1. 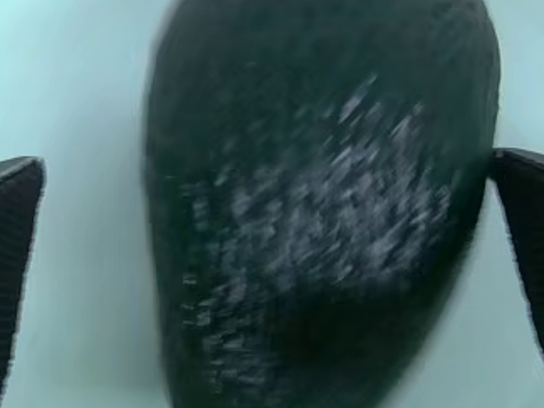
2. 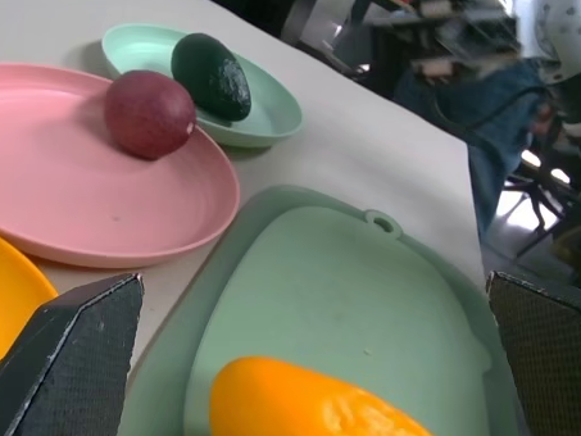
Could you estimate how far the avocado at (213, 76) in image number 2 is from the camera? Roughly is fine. 43 centimetres
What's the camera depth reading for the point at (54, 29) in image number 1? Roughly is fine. 14 centimetres
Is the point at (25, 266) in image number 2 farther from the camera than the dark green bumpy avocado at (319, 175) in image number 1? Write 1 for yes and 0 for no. 1
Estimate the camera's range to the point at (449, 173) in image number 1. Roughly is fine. 9 centimetres
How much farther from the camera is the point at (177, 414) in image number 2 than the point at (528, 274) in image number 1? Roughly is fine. 11 centimetres
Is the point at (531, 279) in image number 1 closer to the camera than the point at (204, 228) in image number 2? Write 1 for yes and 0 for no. 1
